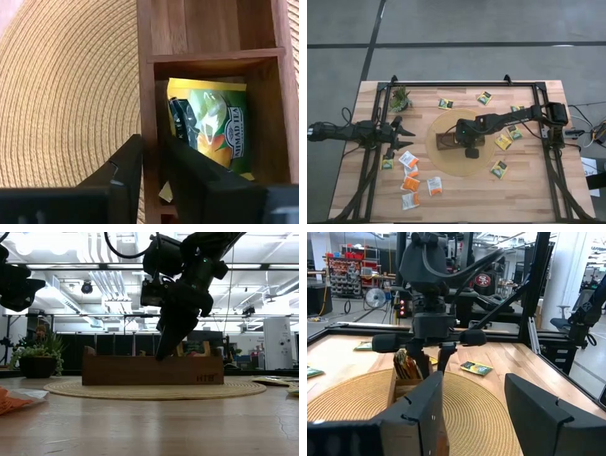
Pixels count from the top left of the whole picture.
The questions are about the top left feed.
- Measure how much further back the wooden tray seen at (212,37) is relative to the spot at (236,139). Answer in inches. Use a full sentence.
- From the camera, the wooden tray seen at (212,37) is more distant than the spot at (236,139) by 1.1 inches.
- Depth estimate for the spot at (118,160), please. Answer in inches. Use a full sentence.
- The range from the camera to the spot at (118,160) is 2.9 inches.
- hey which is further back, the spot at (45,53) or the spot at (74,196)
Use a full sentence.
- Given the spot at (45,53) and the spot at (74,196), the farther one from the lens is the spot at (45,53).
